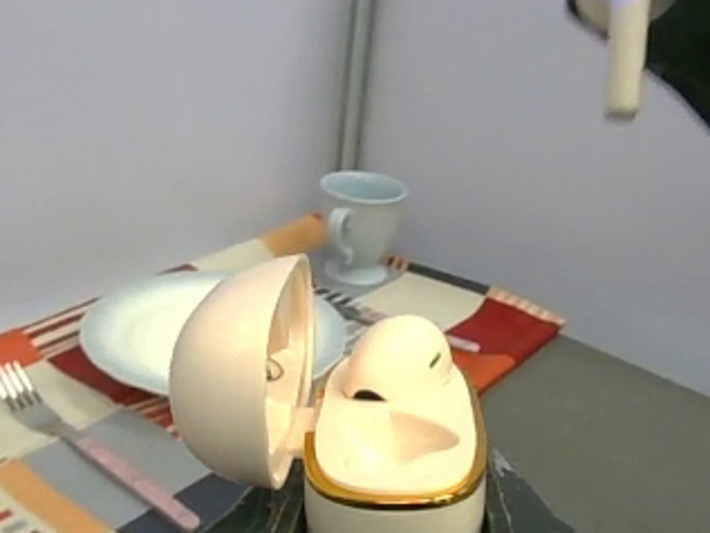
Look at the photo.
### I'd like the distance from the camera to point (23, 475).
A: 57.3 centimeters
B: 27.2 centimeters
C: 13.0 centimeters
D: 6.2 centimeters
A: 57.3 centimeters

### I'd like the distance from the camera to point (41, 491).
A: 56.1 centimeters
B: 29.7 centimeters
A: 56.1 centimeters

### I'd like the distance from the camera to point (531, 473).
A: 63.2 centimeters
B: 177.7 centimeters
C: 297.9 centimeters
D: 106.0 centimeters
A: 63.2 centimeters

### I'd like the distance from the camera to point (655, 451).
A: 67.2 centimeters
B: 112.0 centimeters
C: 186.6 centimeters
A: 67.2 centimeters

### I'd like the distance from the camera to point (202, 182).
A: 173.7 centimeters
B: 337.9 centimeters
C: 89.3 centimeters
C: 89.3 centimeters

